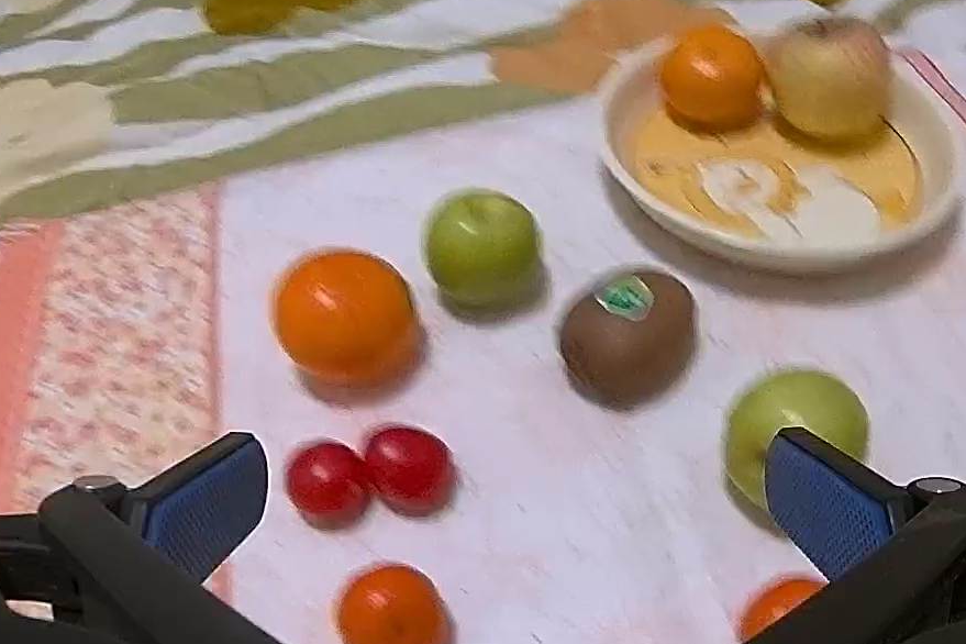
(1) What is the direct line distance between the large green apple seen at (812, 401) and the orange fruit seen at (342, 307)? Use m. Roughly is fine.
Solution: The distance from the large green apple seen at (812, 401) to the orange fruit seen at (342, 307) is 0.19 metres.
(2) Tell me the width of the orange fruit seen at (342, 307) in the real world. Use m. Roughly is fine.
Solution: The estimated width of the orange fruit seen at (342, 307) is 0.06 metres.
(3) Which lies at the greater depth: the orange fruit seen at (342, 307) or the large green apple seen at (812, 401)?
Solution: Depth comparison of the orange fruit seen at (342, 307) and the large green apple seen at (812, 401): the farther is the orange fruit.
